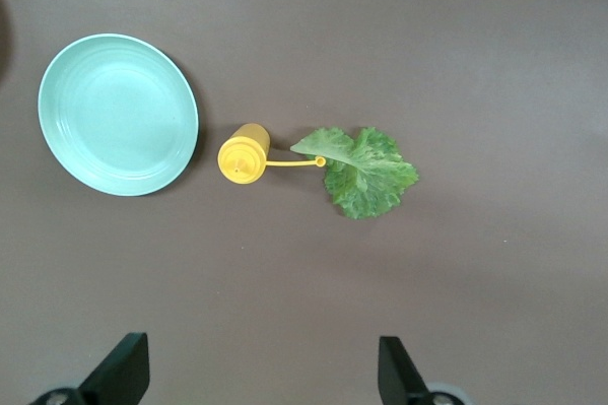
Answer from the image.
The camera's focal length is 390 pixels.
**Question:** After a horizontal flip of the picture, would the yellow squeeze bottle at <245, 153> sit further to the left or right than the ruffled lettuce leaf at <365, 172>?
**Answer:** Right

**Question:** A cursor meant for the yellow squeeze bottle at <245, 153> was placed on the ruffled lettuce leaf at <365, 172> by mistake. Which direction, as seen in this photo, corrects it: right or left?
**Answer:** Left

